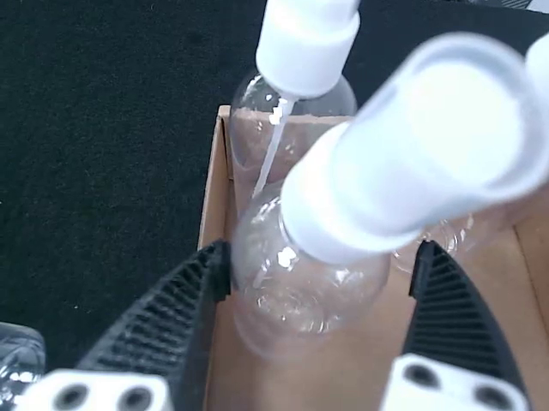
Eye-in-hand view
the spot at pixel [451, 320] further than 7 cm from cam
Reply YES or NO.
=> YES
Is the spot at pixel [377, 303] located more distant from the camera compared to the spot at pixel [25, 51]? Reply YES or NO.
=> NO
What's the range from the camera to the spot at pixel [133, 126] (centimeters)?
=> 23.3 cm
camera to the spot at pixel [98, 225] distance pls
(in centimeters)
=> 20.1 cm
